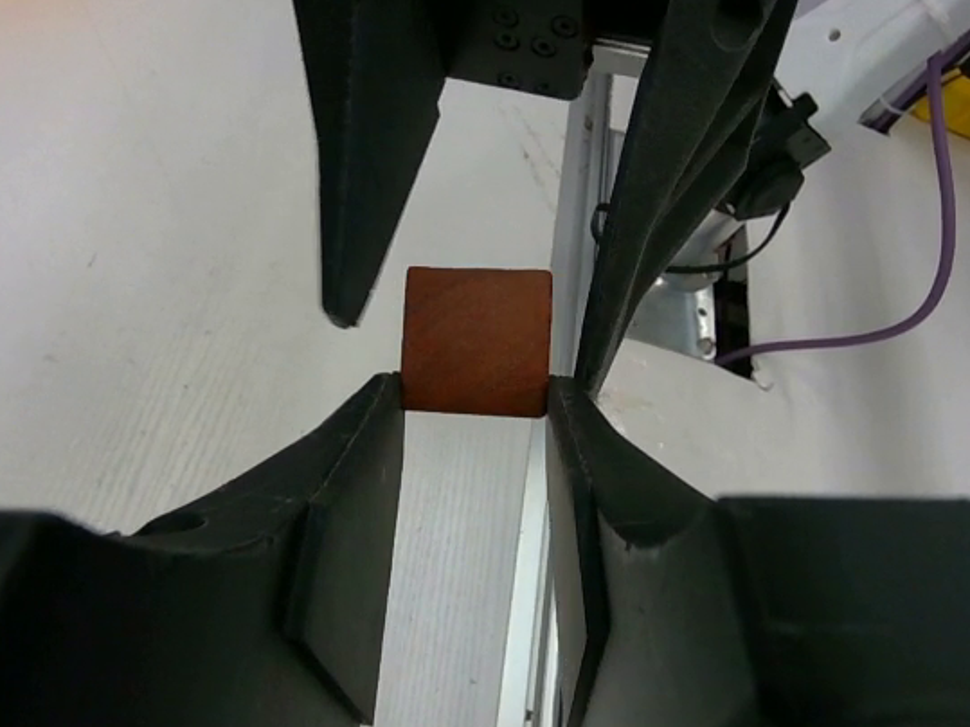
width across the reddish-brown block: 3 centimetres
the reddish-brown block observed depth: 15 centimetres
